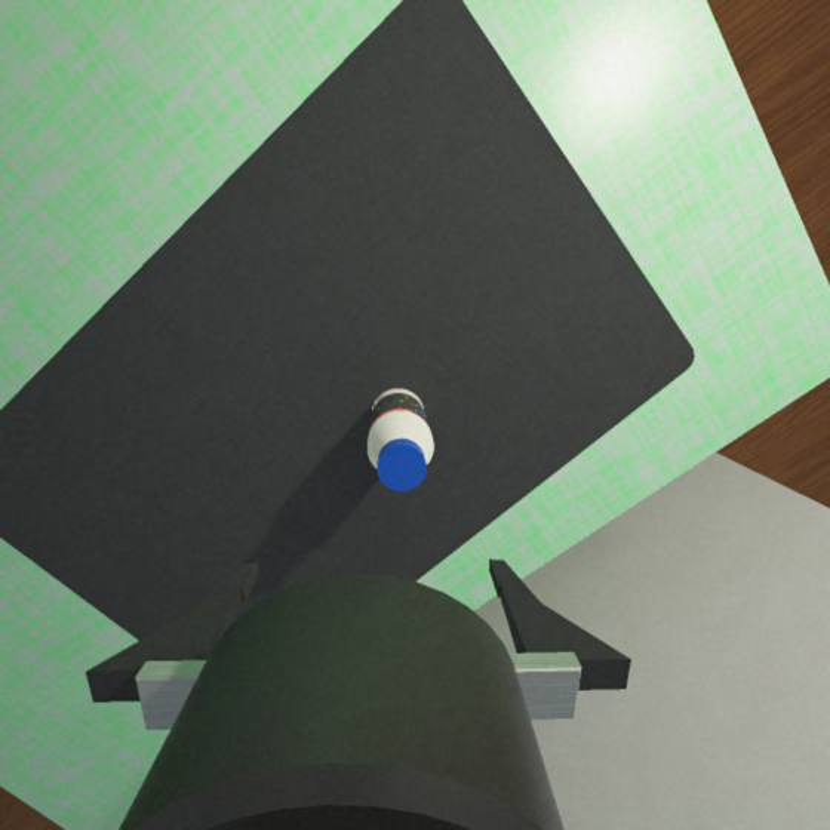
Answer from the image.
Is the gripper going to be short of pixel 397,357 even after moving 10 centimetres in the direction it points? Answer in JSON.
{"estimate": true}
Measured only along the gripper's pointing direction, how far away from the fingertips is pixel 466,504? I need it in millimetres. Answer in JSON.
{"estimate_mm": 222}
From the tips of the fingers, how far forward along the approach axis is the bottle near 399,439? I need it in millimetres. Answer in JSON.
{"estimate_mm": 109}
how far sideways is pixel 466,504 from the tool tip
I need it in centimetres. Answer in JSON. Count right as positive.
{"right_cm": 7.0}
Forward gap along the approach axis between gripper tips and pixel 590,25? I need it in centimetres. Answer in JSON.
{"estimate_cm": 22.5}
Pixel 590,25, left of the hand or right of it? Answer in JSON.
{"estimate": "right"}
